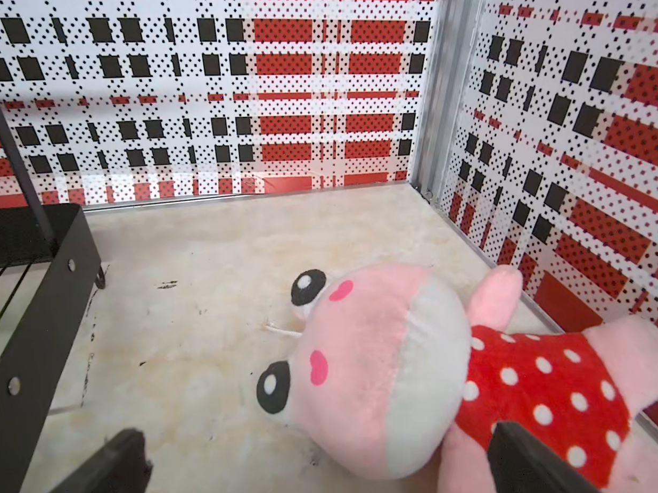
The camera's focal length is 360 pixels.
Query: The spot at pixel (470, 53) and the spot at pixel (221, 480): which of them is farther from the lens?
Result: spot at pixel (470, 53)
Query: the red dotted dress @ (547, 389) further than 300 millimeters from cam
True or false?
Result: false
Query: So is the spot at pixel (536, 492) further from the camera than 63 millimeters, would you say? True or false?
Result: true
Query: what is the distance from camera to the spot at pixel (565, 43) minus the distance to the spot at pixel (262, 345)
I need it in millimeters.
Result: 49
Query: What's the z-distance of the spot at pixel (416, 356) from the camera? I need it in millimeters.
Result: 177
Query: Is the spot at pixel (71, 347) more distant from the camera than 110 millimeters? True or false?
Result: true
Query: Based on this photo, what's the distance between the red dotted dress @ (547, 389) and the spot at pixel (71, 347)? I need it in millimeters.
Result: 289
